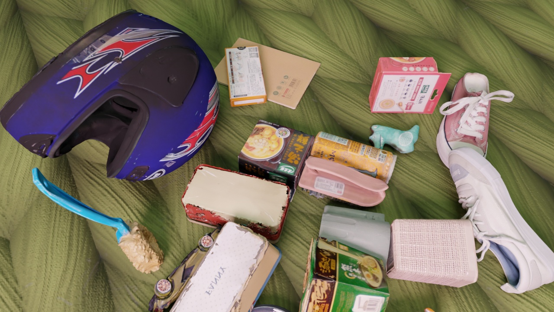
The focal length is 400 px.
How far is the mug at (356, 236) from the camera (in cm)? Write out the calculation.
Edge pixels: (319, 227), (390, 240)
True size across the line of sight ≈ 11.4 cm
Size in the image = √((390 - 319)² + (240 - 227)²) = 72 px
Depth = focal length × true size / size in the image = 400 × 11.4 / 72 = 63.3 cm
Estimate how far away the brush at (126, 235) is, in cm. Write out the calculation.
Edge pixels: (35, 168), (159, 269)
True size across the line of sight ≈ 22.2 cm
Size in the image = √((159 - 35)² + (269 - 168)²) = 160 px
Depth = focal length × true size / size in the image = 400 × 22.2 / 160 = 55.5 cm
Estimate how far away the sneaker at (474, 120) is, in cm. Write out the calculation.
Edge pixels: (487, 78), (445, 165)
True size across the line of sight ≈ 18.4 cm
Size in the image = √((487 - 445)² + (165 - 78)²) = 97 px
Depth = focal length × true size / size in the image = 400 × 18.4 / 97 = 75.9 cm
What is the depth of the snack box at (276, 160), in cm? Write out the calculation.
Edge pixels: (313, 136), (290, 199)
True size across the line of sight ≈ 12.2 cm
Size in the image = √((313 - 290)² + (199 - 136)²) = 67 px
Depth = focal length × true size / size in the image = 400 × 12.2 / 67 = 72.8 cm
